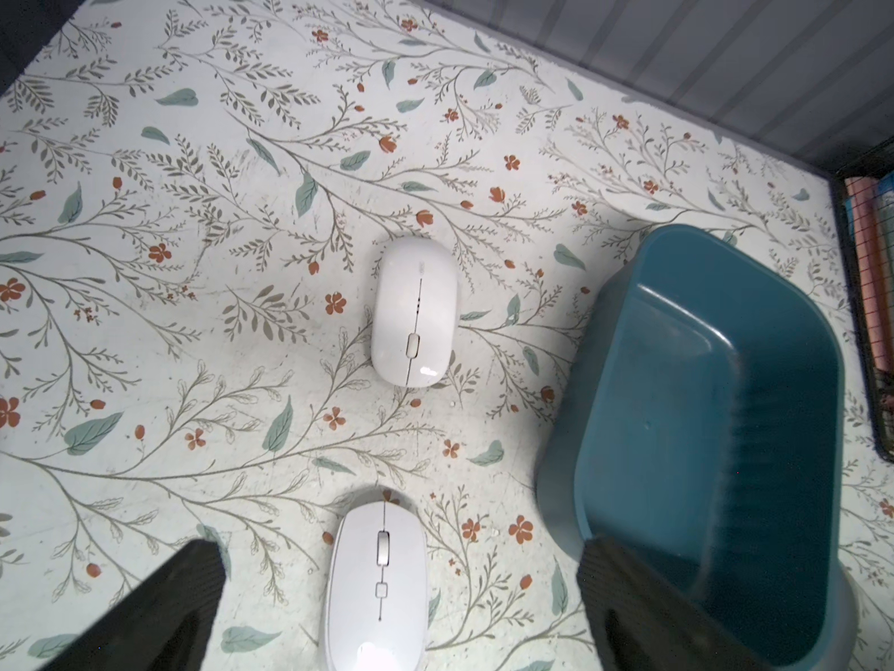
Input: The top white mouse located at [417, 280] is on the left or the right of the end effector?
Output: right
Input: Is the top white mouse located at [417, 280] beyond where the jaws end up after a 42 cm advance along their pointing direction? Answer yes or no.
Output: no
